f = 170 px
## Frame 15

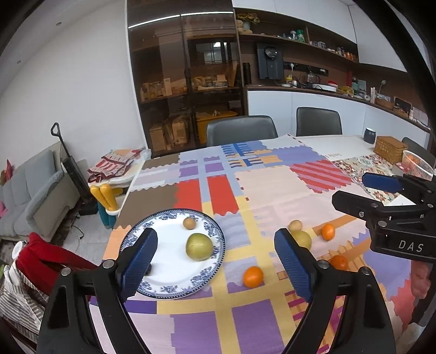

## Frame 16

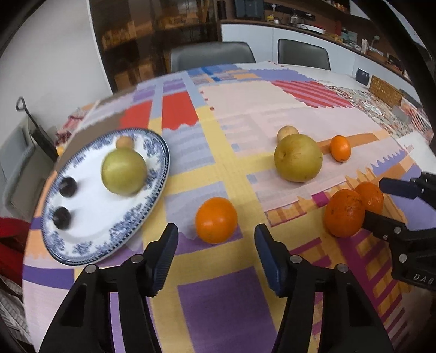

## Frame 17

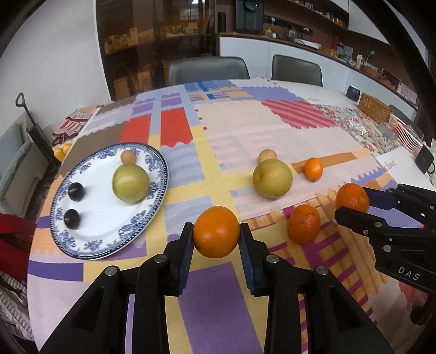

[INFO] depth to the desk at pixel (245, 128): 0.3 m
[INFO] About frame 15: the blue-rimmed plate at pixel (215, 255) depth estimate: 0.3 m
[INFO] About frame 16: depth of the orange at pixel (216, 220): 0.1 m
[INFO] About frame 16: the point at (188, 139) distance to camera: 0.2 m
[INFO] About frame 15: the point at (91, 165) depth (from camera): 1.5 m
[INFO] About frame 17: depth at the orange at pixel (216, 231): 0.1 m
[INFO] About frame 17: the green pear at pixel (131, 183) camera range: 0.2 m
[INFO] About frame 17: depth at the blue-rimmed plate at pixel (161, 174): 0.2 m
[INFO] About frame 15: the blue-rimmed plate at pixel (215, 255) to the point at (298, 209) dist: 0.2 m
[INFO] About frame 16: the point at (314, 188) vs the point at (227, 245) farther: The point at (314, 188)
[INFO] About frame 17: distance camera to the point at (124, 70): 0.9 m
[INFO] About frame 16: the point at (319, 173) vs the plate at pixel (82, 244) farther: The point at (319, 173)
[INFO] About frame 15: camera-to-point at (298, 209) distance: 0.4 m
